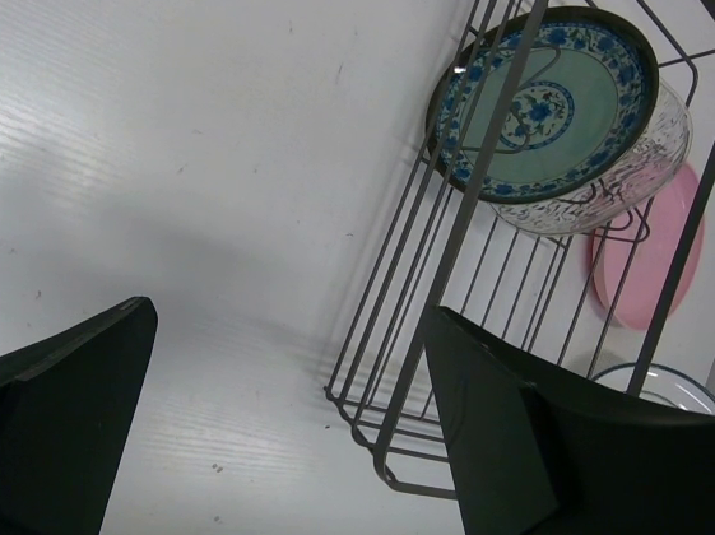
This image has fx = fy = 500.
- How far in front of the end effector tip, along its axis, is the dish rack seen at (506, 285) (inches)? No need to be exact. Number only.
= 8
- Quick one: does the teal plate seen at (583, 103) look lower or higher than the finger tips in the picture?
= higher
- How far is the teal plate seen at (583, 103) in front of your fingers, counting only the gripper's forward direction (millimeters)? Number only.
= 212
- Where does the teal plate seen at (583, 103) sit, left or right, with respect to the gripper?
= right
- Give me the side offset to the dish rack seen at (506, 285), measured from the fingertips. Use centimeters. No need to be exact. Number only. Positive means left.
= -19
